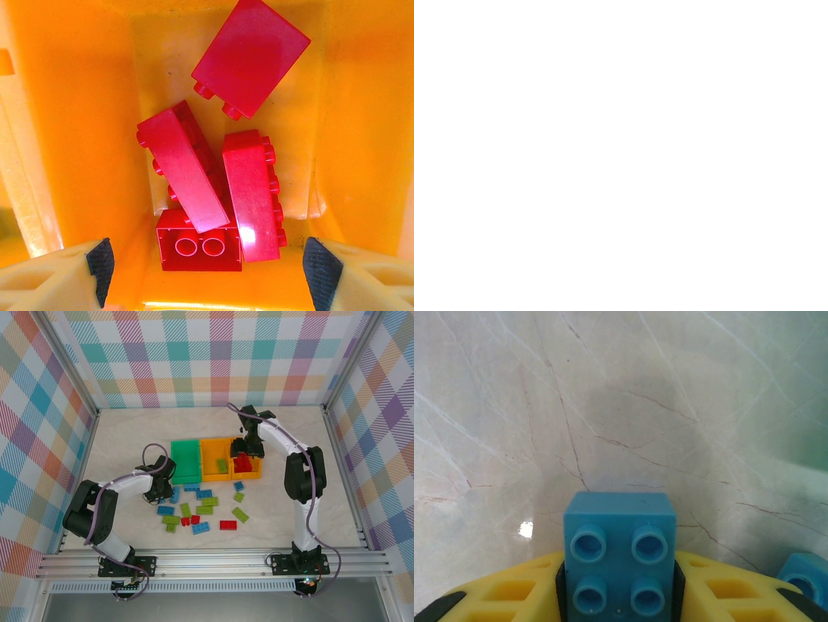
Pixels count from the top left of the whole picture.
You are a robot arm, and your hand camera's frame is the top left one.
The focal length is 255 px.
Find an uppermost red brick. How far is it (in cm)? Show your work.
Location: (251, 55)
Endpoints: (216, 36), (277, 84)
Size in the image = √((277 − 216)² + (84 − 36)²) = 78 px
True size ≈ 3.1 cm
Distance = focal length × true size / size in the image = 255 × 3.1 / 78 = 10.1 cm
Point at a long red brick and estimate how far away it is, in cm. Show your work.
Location: (184, 172)
Endpoints: (158, 114), (217, 227)
Size in the image = √((217 − 158)² + (227 − 114)²) = 127 px
True size ≈ 6.3 cm
Distance = focal length × true size / size in the image = 255 × 6.3 / 127 = 12.6 cm
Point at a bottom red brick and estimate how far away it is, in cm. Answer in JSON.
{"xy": [194, 249], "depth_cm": 14.7}
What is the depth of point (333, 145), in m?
0.125
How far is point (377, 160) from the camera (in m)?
0.093
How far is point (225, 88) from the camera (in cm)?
10.7
